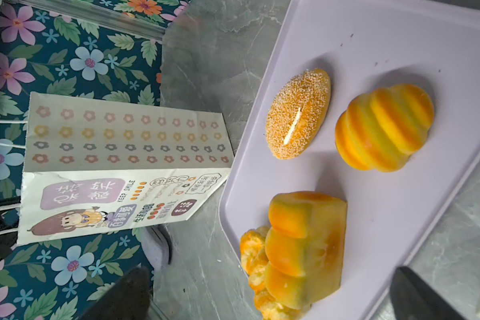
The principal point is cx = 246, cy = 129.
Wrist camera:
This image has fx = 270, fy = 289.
in camera coordinates (x right, y up, z backward), what is the position of the speckled bun? use centimetres. (3.6, 2.4, -28.8)
